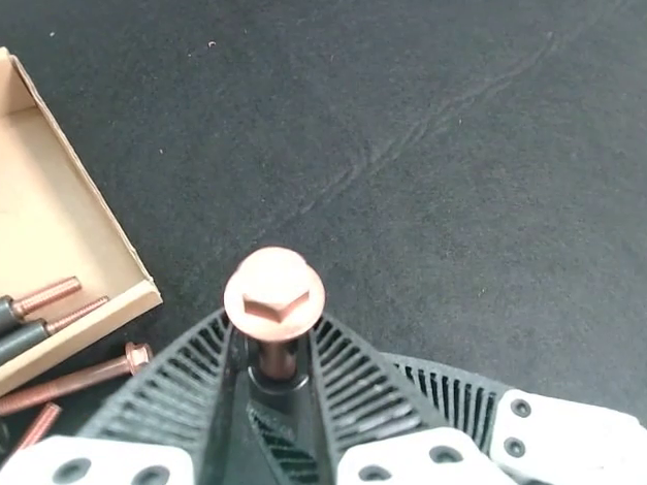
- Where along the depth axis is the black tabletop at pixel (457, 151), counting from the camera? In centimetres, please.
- 31.0 cm
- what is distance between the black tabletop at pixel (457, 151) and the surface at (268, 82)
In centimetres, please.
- 13.5 cm
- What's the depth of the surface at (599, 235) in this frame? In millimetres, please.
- 298 mm
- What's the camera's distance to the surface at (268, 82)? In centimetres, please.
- 31.4 cm
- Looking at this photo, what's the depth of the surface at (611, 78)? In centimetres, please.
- 34.5 cm
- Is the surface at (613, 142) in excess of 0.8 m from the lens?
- nope
